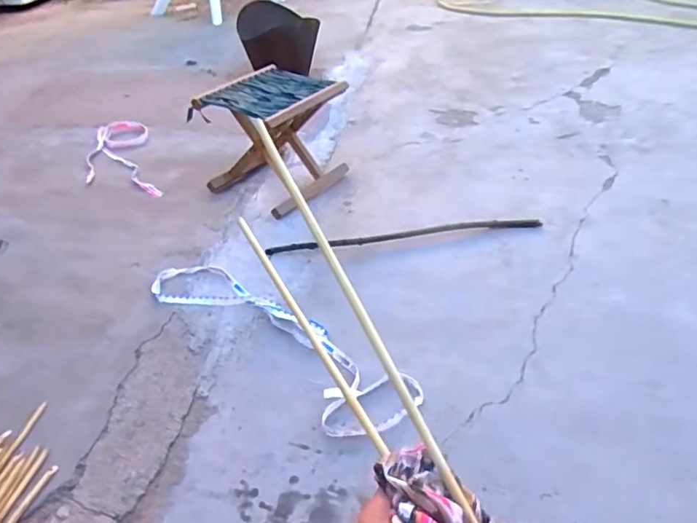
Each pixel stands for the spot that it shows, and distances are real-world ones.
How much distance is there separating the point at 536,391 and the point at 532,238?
429mm

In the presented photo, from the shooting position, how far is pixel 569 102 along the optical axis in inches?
70.24

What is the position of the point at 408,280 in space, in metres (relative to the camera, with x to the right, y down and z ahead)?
(0.123, 0.038, 1.140)

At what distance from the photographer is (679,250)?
1.202 m

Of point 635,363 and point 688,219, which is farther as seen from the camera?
point 688,219

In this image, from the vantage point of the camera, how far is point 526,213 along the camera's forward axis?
1.330 meters

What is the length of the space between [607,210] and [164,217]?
1.083 meters

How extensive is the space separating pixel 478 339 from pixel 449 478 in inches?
27.42

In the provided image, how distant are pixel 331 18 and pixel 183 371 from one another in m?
1.957

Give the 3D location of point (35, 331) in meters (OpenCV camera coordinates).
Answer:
(-0.649, 0.144, 1.078)

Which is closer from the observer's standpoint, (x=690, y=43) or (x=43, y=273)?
(x=43, y=273)

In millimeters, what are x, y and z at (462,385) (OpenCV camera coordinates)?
(194, 213, 952)

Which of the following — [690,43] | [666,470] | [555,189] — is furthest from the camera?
[690,43]

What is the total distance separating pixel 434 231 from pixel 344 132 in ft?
1.783

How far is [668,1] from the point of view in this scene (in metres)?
2.401

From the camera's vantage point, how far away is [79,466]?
83.6 centimetres

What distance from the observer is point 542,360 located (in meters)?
0.996

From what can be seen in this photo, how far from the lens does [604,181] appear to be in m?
1.422

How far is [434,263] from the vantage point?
3.914 feet

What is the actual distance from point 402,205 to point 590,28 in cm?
143.6

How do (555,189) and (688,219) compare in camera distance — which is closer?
(688,219)

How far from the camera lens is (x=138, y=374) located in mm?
974

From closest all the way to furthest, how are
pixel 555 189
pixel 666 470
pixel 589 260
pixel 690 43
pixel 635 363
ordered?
pixel 666 470 → pixel 635 363 → pixel 589 260 → pixel 555 189 → pixel 690 43
